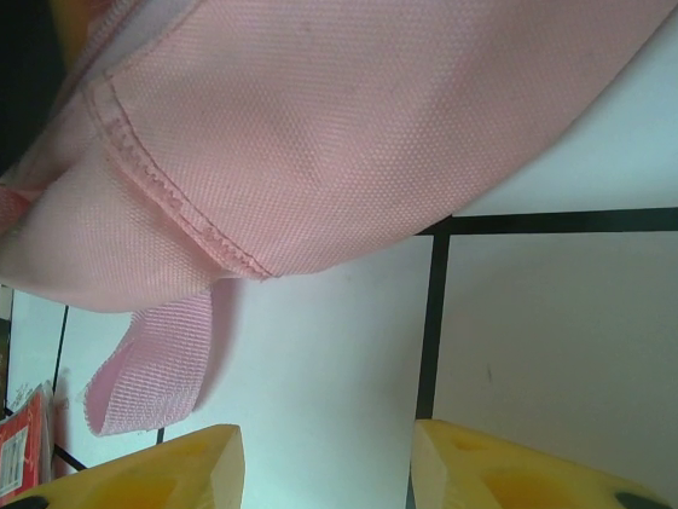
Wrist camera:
Input: Left or right: where is the bag at pixel 260,127 relative to the jaws?
(1) right (2) left
Output: 2
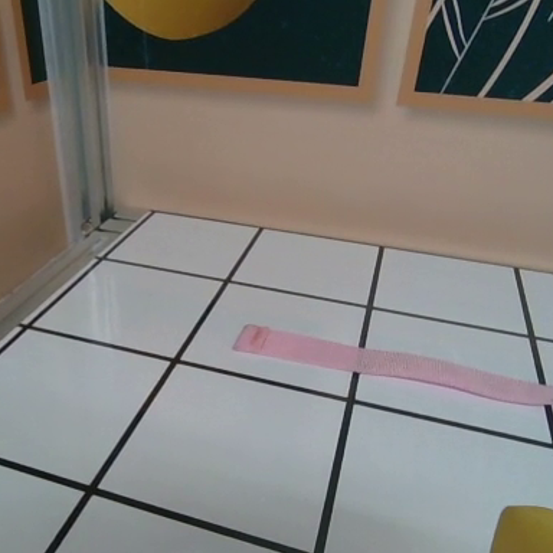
Input: Left or right: where is the pink strap at pixel 258,340 relative to the jaws?
(1) right (2) left
Output: 1
